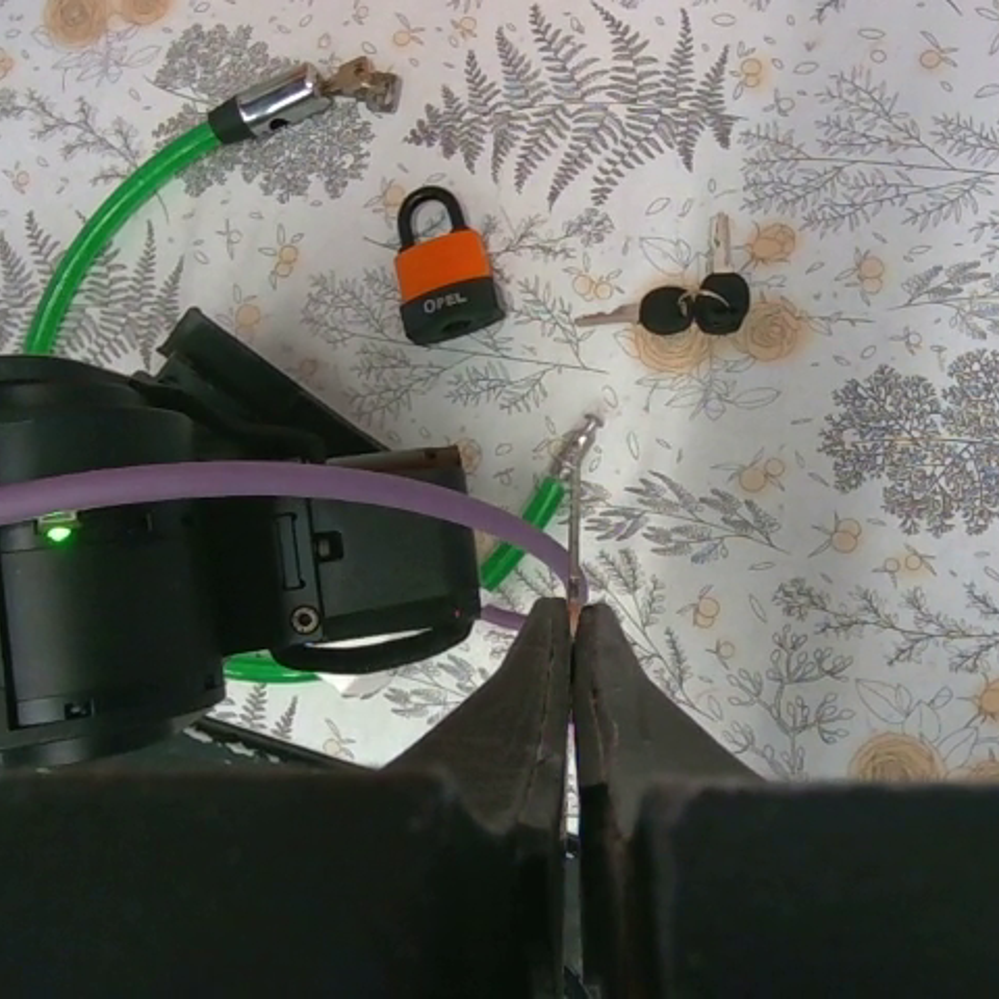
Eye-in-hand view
Query: How far back from the lens is the orange OPEL padlock at pixel (452, 306)? Round it. Tell me briefly.
Result: About 16 in from the camera.
Query: Check whether the orange OPEL padlock at pixel (452, 306) measures more than 3 in from side to side. Return a boolean.
Result: False
